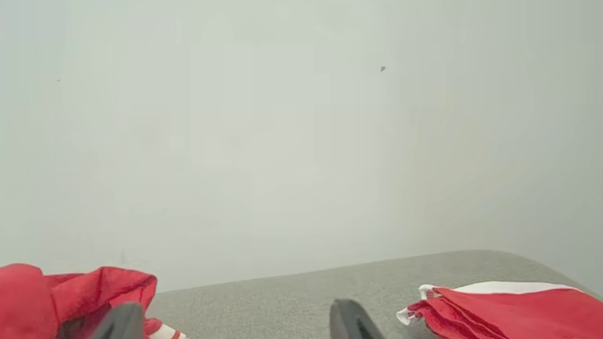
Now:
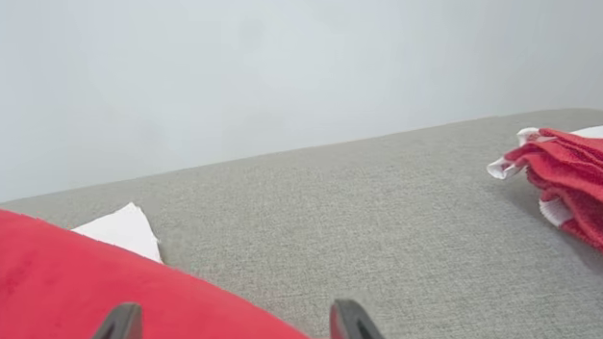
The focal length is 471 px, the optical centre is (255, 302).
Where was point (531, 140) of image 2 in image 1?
[427, 295]
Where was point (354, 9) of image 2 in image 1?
[301, 165]
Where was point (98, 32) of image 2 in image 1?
[85, 176]
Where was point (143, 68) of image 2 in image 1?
[123, 206]
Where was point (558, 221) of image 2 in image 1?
out of view
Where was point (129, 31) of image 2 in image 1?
[112, 176]
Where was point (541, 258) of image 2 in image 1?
out of view
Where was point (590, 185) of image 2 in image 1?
out of view
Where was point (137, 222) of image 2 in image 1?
out of view
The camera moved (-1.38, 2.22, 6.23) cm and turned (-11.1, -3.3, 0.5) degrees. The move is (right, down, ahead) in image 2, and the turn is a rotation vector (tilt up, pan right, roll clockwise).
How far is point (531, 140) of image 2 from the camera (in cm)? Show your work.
Match in image 1: (427, 295)
Lens distortion: small
With the camera's turn undone = (427, 295) rotated by (11.1, 3.3, -0.5) degrees = (462, 199)
Shift in x = 462 − 531 = -69 px
Pixels from centre = 462 − 255 = 207 px
Depth = (focal length × move right − pixels from centre × move ahead) / shift = (471 × (-1.38) − 207 × 6.23) / (-69) = (-649.98 − 1289.61) / (-69) = -1939.59 / (-69) = 28.1 cm
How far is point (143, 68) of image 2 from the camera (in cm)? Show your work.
Match in image 1: (123, 206)
Lens distortion: small
With the camera's turn undone = (123, 206) rotated by (11.1, 3.3, -0.5) degrees = (144, 109)
Shift in y = 109 − 68 = 41 px
Pixels from centre = 109 − 302 = -193 px
Depth = (focal length × move down − pixels from centre × move ahead) / shift = (471 × 2.22 − (-193) × 6.23) / 41 = (1045.62 − (-1202.39)) / 41 = 2248.01 / 41 = 54.8 cm
